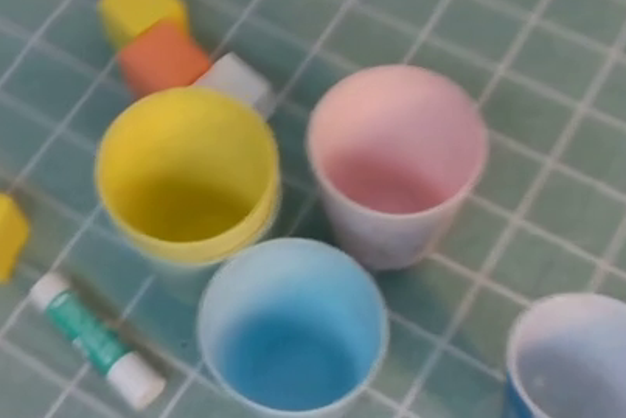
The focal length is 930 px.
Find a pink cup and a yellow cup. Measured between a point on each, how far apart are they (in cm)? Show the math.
Pink cup: pixel (395, 134), depth ~ 46.6 cm
Yellow cup: pixel (188, 165), depth ~ 45.6 cm
Difference across the image ~ 10.4 cm
Depth difference = 46.6 - 45.6 = 1.0 cm
Straight-line distance = sqrt(difference across the image**2 + depth difference**2) = sqrt(10.4**2 + 1.0**2) = 10.4 cm
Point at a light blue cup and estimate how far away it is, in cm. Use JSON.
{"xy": [615, 384], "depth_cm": 37.8}
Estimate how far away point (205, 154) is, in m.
0.452
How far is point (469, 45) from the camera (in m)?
0.538
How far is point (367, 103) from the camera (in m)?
0.454
